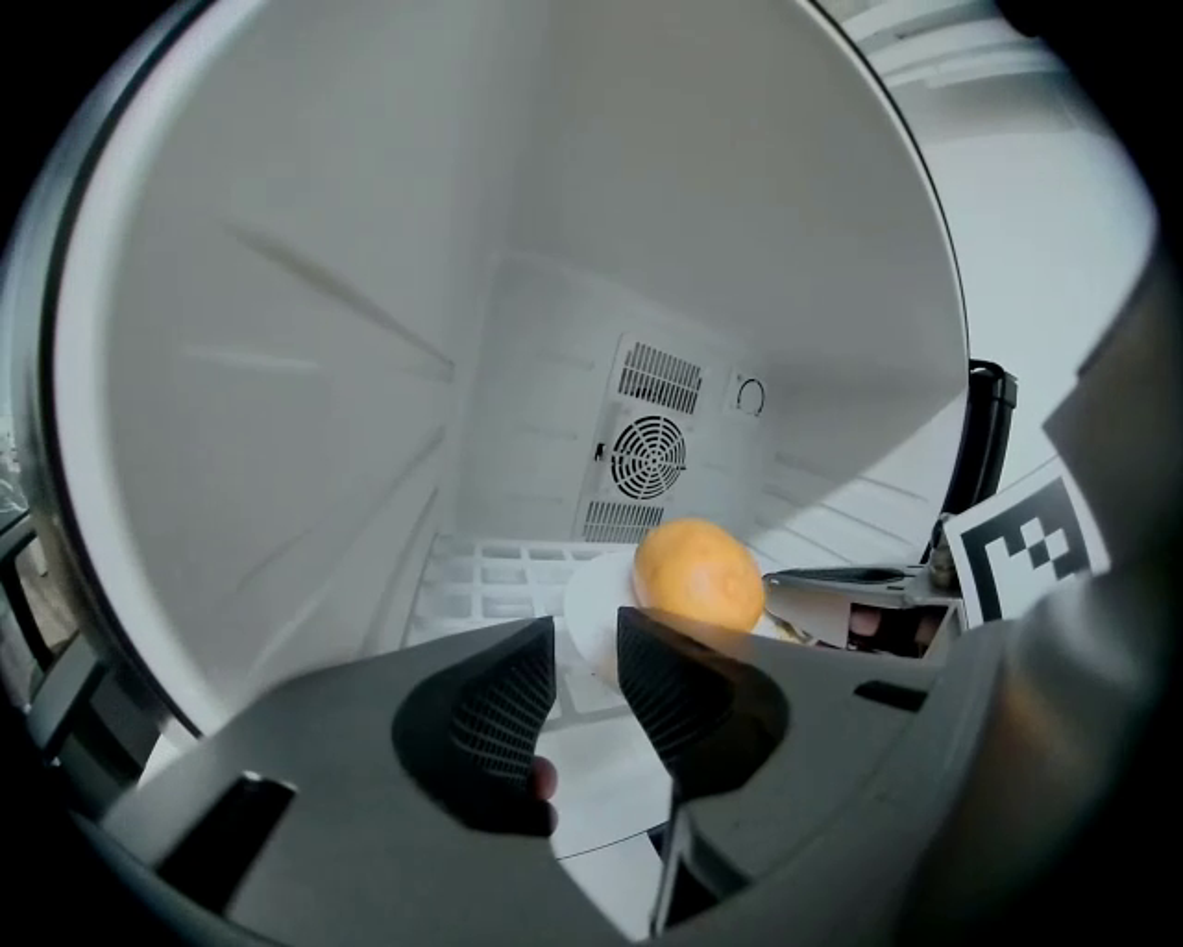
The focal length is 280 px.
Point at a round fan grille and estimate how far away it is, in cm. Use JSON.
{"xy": [651, 448], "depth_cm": 24.5}
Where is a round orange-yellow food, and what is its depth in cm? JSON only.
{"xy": [668, 583], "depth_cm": 12.4}
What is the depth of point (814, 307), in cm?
14.1
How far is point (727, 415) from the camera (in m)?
0.28
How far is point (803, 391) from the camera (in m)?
0.27
